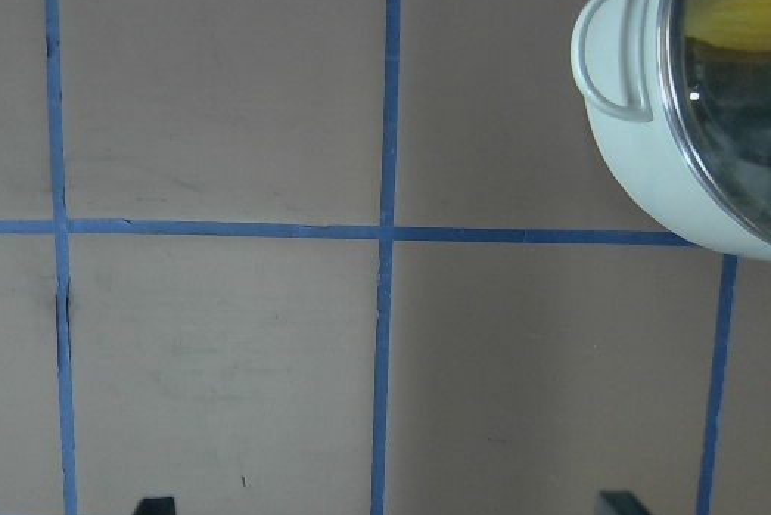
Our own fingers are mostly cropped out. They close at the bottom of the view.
From the current fingertip position, the lid @ (x=727, y=45) is reached by moving 21.7 centimetres to the right, 15.8 centimetres up and 24.5 centimetres forward.
